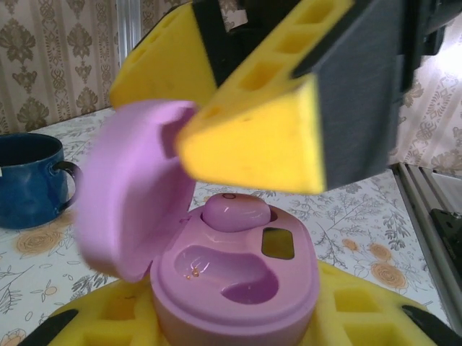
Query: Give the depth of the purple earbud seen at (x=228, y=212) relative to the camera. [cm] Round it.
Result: about 8cm
